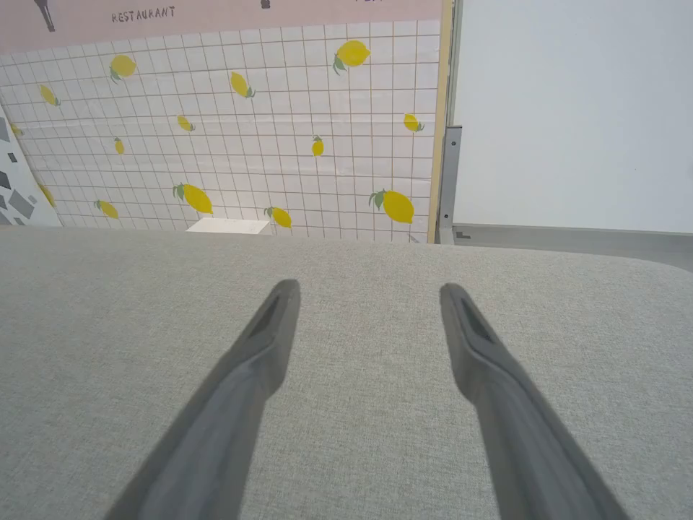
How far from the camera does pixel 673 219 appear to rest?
97.4 cm

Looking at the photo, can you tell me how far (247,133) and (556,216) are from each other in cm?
91.8

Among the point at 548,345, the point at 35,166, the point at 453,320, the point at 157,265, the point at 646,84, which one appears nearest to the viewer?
the point at 453,320

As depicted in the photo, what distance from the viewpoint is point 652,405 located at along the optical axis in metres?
0.229

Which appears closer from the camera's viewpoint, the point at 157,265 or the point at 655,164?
the point at 157,265

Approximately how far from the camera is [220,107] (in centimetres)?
89.8

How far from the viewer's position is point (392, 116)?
821mm

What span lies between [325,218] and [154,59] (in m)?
0.573

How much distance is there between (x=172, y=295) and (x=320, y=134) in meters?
0.634

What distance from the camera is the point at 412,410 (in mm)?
233

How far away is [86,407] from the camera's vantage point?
25.1 cm

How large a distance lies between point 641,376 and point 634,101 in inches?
36.54

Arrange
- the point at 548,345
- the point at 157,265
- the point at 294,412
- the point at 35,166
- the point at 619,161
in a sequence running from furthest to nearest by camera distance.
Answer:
the point at 35,166
the point at 619,161
the point at 157,265
the point at 548,345
the point at 294,412

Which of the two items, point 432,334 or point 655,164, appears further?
point 655,164

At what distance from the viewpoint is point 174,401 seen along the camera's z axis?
251mm

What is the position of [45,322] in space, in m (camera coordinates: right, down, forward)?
(-0.280, 0.058, 0.334)

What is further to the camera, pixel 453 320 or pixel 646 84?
pixel 646 84

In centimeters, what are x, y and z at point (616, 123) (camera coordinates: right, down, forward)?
(70.5, -35.6, 88.7)

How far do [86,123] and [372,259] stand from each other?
3.415ft

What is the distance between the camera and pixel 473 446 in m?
0.210

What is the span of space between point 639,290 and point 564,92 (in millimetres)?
753

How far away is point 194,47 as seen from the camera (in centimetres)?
83.3

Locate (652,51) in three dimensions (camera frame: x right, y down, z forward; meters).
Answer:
(0.732, -0.498, 0.792)
